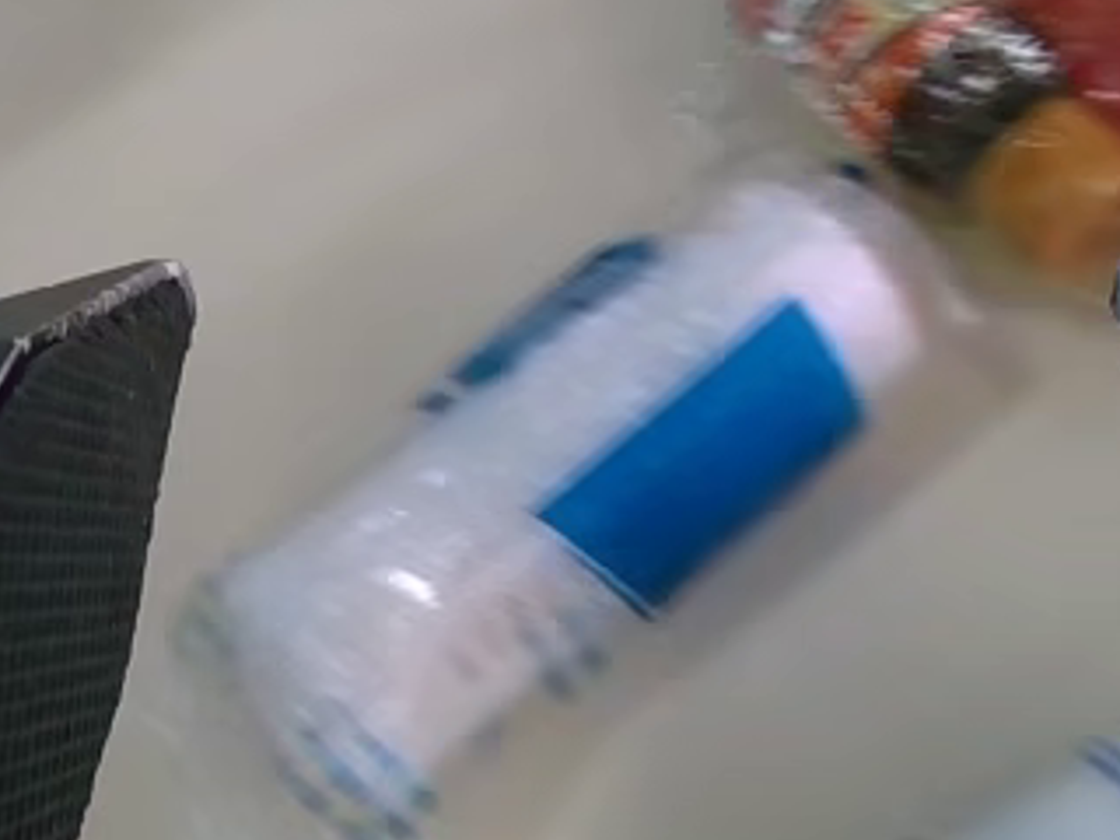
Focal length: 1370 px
Length of the bandage roll at (593, 498) (longest side)? (Unit: mm) Answer: About 105 mm
I'm about to grab the bandage roll at (593, 498). How wide is it? (Unit: mm) Answer: About 42 mm
Tell me the distance from the viewpoint to the bandage roll at (593, 498). (Unit: mm) Answer: About 171 mm
